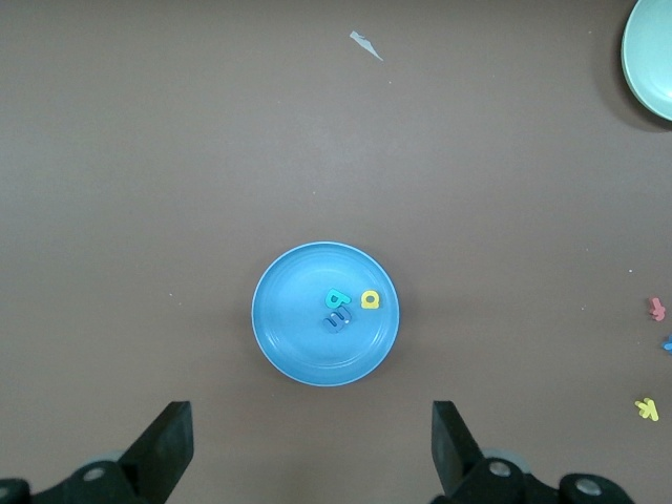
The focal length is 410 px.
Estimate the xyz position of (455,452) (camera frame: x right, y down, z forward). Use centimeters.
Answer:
(3.4, 5.7, 11.8)

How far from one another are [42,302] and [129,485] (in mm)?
596

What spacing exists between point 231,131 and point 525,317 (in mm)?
479

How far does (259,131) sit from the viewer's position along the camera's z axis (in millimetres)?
544

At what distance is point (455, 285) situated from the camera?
1.852 ft

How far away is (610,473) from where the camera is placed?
1.936 feet

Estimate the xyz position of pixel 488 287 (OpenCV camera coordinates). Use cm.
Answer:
(20.8, 4.3, 56.5)

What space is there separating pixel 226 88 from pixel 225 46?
0.177 feet

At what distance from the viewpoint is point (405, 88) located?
0.538m

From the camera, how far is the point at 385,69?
1.758 ft

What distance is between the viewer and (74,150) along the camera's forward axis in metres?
0.548

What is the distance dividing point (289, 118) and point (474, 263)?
12.56 inches

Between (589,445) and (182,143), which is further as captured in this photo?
(589,445)

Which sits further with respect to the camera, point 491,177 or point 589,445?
point 589,445

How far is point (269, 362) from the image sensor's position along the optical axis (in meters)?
0.577

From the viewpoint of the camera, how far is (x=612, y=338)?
22.46 inches

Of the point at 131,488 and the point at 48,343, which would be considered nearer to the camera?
the point at 131,488
